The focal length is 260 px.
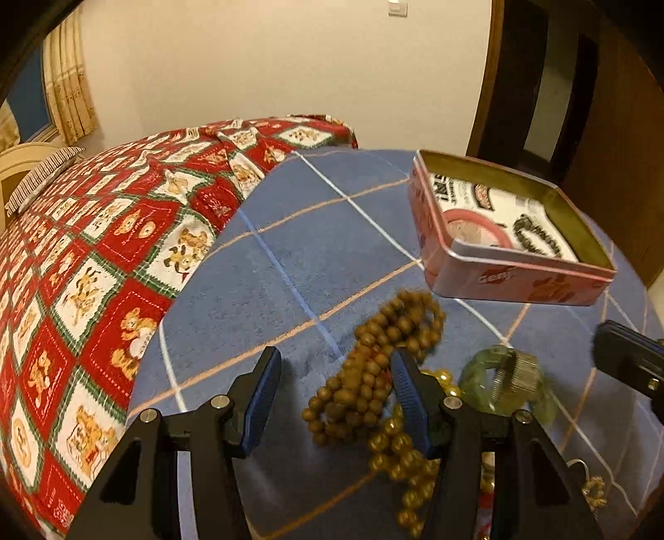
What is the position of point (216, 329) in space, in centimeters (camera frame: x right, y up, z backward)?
(-7.0, -2.5, -14.0)

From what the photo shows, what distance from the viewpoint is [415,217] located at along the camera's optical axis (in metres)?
0.212

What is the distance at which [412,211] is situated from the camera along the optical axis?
224mm

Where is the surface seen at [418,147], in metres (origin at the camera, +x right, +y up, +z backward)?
(0.454, 0.750, -1.183)

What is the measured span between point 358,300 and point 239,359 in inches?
3.17

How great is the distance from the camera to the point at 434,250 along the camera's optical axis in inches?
6.28

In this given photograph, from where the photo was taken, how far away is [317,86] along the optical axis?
1029mm

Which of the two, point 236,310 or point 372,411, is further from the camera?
point 236,310

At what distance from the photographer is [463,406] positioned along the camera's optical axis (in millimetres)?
70

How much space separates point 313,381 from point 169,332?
94 mm

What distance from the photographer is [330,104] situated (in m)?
1.104

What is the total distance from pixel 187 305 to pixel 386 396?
133 millimetres

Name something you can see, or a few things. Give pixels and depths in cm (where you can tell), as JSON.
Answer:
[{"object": "pink tin", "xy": [515, 285], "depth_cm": 14.9}, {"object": "dark doorway", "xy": [552, 83]}, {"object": "brown wooden bead strand", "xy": [374, 366]}, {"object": "red patterned quilt", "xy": [83, 258]}, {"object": "gold bead strand", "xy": [399, 453]}, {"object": "green jade bangle", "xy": [504, 384]}]

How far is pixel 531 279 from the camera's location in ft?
0.466

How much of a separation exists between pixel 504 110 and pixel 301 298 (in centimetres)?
310.7

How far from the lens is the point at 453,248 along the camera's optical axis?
0.455 feet

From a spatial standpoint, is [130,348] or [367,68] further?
[367,68]

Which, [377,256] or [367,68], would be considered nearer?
[377,256]
